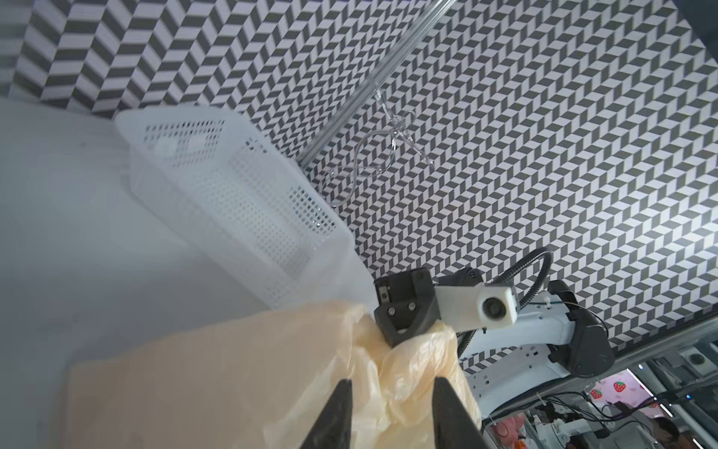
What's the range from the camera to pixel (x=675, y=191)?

That's 59.4 centimeters.

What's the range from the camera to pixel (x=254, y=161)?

That's 54.4 centimeters.

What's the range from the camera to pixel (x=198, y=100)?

That's 48.6 centimeters.

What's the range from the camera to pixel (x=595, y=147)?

That's 62.6 centimeters.

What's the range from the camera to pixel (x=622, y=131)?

That's 60.5 centimeters.

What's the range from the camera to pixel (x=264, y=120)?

That's 63.4 centimeters.

